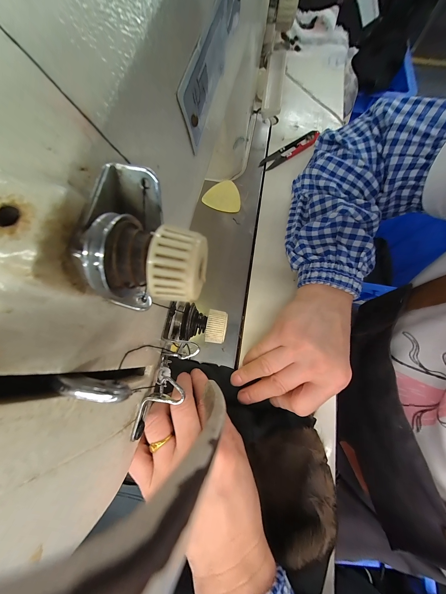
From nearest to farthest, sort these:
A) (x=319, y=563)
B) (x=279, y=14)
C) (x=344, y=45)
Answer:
1. (x=319, y=563)
2. (x=279, y=14)
3. (x=344, y=45)

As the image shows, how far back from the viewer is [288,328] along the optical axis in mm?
184

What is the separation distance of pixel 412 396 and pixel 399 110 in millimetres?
292

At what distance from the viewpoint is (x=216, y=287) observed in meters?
0.28

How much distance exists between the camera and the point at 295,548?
154 mm

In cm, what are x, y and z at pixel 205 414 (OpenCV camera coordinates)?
(-1.5, 10.0, 17.3)

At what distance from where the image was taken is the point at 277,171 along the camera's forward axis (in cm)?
31.0

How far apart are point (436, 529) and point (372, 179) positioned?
0.32 metres

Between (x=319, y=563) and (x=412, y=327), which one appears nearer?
(x=319, y=563)

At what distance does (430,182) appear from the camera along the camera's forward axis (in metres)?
0.20

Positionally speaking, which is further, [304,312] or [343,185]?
[343,185]

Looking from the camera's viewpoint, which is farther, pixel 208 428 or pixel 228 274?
pixel 228 274

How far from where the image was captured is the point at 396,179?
211 mm

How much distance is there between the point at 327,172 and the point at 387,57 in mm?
522

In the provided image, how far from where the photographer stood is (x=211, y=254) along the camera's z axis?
28.4cm

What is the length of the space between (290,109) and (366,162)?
0.748ft

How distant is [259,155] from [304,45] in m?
0.31

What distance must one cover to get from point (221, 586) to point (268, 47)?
21.72 inches

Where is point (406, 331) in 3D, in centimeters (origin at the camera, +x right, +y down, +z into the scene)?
(20.3, 3.8, 22.8)

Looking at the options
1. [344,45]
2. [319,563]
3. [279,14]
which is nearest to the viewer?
[319,563]

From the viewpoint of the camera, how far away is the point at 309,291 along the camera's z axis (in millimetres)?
211

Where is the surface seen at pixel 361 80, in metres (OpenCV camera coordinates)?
(0.306, -0.478, 0.453)

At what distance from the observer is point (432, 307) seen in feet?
0.72
